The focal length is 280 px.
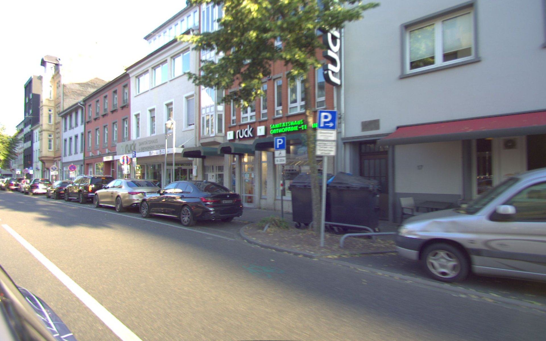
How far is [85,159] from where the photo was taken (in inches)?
1194

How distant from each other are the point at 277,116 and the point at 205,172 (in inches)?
233

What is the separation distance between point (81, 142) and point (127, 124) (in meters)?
12.8

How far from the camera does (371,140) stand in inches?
390

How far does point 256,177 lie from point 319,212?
18.3 ft

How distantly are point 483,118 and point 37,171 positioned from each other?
6012 cm

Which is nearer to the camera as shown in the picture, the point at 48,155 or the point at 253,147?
the point at 253,147

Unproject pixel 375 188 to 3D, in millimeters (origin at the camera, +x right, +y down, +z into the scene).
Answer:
(2608, 460, 6909)

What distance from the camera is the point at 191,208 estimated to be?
878 cm

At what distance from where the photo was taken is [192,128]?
1686 cm

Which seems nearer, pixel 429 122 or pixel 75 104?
pixel 429 122

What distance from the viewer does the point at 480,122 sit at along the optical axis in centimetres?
698

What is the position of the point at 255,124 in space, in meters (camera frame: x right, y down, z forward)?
(-0.61, -2.05, 13.22)

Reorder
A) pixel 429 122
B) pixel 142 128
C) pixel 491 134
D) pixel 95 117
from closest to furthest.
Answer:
1. pixel 491 134
2. pixel 429 122
3. pixel 142 128
4. pixel 95 117

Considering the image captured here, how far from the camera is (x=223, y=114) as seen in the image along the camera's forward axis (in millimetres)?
14775

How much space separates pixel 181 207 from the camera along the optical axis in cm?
906

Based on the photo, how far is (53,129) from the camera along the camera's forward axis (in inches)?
1580

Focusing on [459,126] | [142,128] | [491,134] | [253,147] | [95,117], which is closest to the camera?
[491,134]

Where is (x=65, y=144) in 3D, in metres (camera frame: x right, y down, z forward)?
(-26.12, -3.11, 36.51)

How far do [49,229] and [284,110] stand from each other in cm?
903

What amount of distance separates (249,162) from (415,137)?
9844 mm

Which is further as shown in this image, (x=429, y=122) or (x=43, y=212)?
(x=43, y=212)

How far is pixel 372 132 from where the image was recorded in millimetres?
9618
